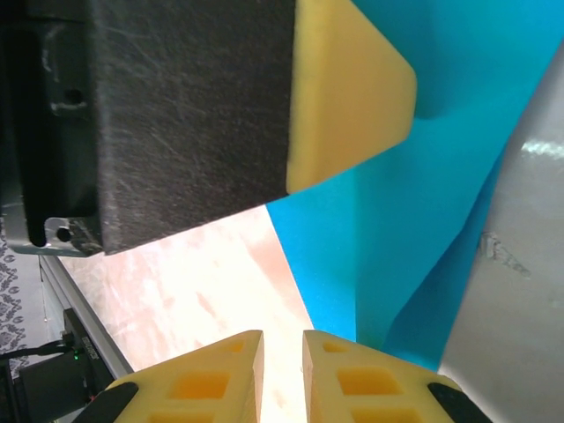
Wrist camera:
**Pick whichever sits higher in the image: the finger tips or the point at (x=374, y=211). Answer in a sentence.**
The point at (x=374, y=211) is higher in the image.

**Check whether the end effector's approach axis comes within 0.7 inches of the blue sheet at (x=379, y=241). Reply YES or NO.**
NO

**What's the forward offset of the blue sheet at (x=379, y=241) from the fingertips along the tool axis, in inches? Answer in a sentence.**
To be level with the blue sheet at (x=379, y=241), the gripper must still advance 0.8 inches.

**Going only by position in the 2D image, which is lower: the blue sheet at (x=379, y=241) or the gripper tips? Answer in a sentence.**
In the 2D image, the gripper tips appear lower than the blue sheet at (x=379, y=241).

